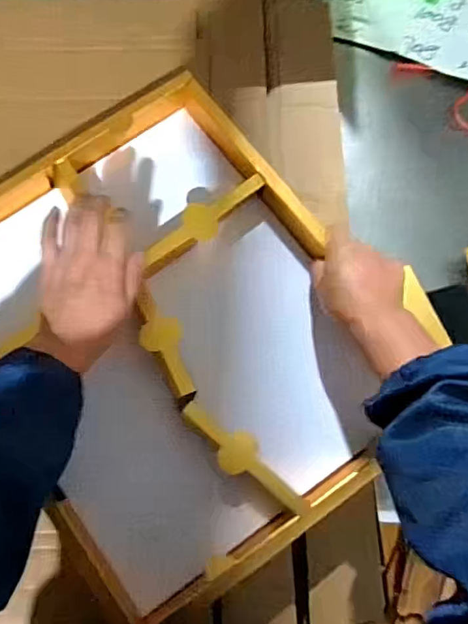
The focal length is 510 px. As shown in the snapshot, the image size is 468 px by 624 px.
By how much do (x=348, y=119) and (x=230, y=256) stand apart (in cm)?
34.2

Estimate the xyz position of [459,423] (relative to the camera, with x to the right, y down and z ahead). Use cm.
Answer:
(14.9, 7.8, 38.4)

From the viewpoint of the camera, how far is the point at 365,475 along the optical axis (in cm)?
48.1

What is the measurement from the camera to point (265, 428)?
1.789ft

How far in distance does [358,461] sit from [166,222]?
1.034 feet

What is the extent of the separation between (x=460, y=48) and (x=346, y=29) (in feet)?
0.543

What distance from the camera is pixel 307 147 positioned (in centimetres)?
67.0

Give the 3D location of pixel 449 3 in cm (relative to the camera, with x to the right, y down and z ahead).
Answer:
(30.5, -45.8, 85.2)

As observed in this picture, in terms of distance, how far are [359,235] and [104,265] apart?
443 millimetres

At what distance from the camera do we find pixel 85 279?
41.6 centimetres

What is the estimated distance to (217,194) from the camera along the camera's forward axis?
0.593 m

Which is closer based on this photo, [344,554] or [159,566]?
[159,566]

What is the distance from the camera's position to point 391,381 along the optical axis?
431 mm

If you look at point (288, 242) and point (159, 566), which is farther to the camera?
point (288, 242)

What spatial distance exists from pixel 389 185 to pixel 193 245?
343 millimetres

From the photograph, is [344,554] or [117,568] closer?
[117,568]

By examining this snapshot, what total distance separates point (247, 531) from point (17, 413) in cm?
25.7

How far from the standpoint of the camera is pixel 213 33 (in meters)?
0.688

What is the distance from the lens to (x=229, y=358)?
571 mm

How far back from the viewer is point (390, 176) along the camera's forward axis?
30.04 inches

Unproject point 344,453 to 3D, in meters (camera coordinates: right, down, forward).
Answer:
(0.100, 0.140, 0.524)
